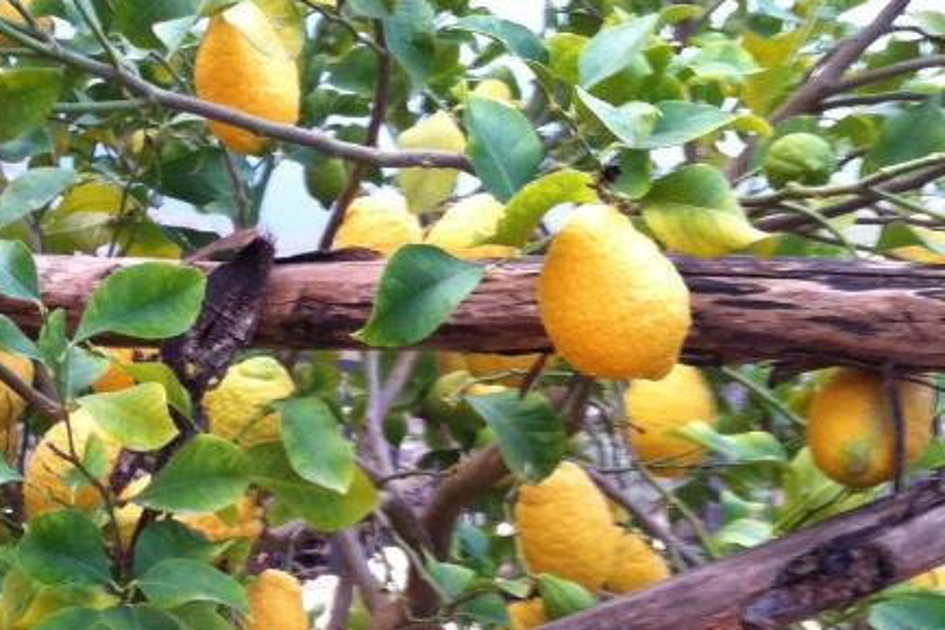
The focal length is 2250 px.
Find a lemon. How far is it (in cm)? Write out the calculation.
Position in the image: (612, 297)
Opposite edges: (569, 216), (652, 378)
Size in the image = √((652 − 569)² + (378 − 216)²) = 182 px
Physical size ≈ 8.6 cm
Distance = focal length × physical size / size in the image = 2250 × 8.6 / 182 = 106.3 cm
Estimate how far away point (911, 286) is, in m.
1.130
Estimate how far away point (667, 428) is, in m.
1.408
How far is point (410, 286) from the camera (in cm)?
108.9
